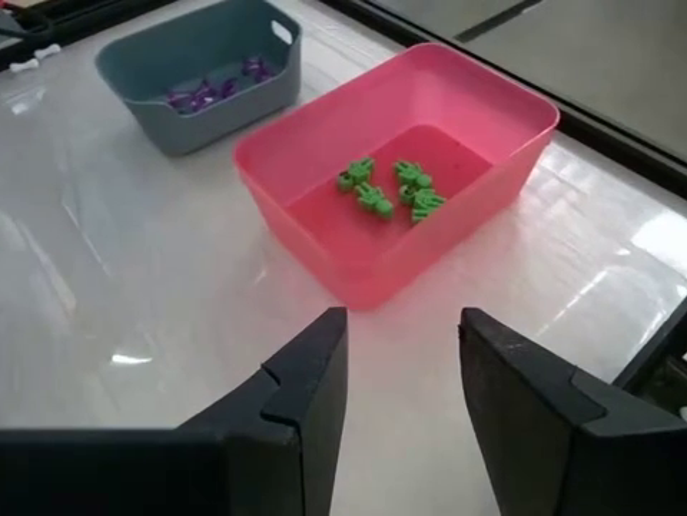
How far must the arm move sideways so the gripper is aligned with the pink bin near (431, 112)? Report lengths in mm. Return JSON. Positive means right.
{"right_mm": 40}
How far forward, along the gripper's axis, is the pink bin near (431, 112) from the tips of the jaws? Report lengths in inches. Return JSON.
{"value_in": 12.0}
